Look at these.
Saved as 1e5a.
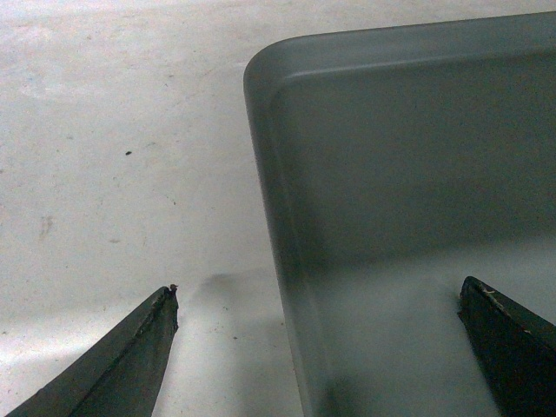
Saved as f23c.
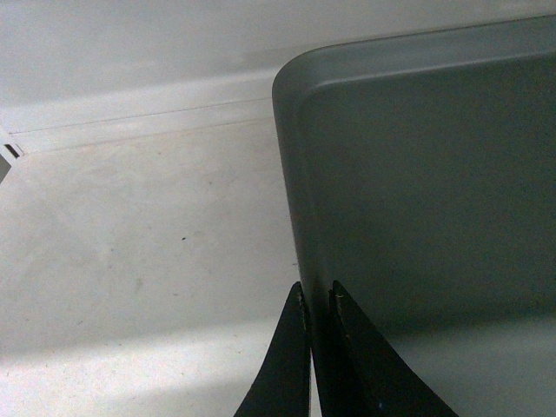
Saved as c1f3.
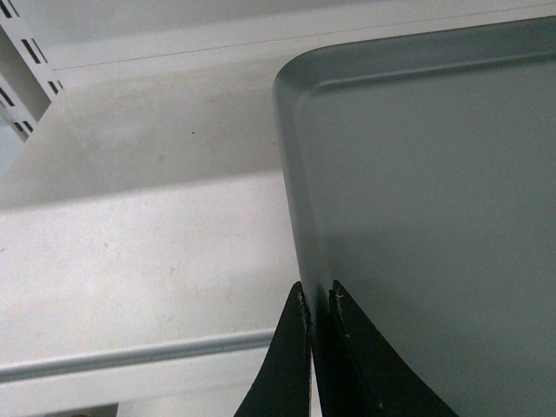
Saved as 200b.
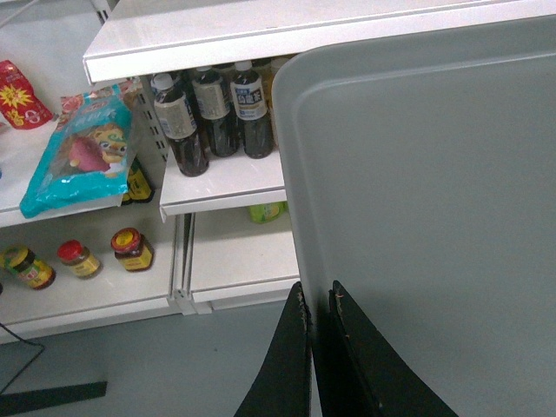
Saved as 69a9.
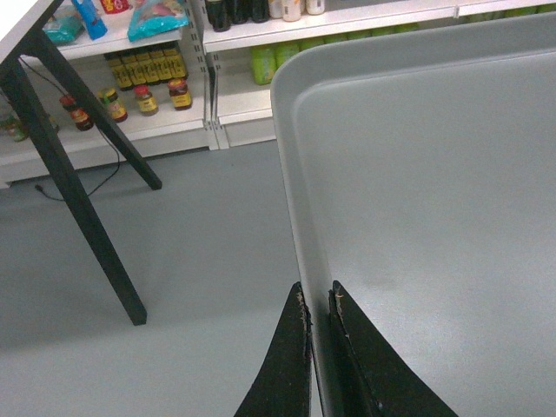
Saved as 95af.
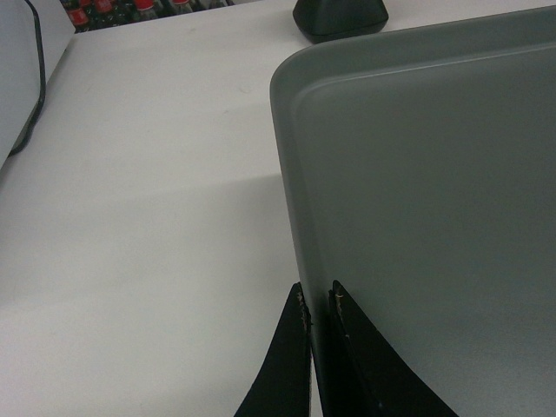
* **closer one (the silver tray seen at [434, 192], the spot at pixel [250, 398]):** spot at pixel [250, 398]
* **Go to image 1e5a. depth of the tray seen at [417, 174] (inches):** 5
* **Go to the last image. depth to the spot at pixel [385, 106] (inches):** 6
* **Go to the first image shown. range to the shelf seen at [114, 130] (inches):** 6
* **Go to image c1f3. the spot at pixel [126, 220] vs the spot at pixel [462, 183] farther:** spot at pixel [126, 220]
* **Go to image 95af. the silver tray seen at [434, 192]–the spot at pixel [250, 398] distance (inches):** 4
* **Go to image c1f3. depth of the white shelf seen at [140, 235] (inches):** 10
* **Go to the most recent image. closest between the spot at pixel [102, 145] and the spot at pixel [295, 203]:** spot at pixel [295, 203]
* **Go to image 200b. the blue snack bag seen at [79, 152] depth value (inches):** 27
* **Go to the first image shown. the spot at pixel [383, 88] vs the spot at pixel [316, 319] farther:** spot at pixel [383, 88]
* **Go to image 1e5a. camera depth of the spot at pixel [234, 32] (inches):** 8
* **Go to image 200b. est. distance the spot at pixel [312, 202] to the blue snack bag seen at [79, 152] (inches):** 28
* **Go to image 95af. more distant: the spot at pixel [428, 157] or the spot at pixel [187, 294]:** spot at pixel [187, 294]
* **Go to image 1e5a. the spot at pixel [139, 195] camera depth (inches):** 5
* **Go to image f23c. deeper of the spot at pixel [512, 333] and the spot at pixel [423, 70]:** spot at pixel [423, 70]
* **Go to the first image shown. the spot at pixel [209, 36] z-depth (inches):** 8
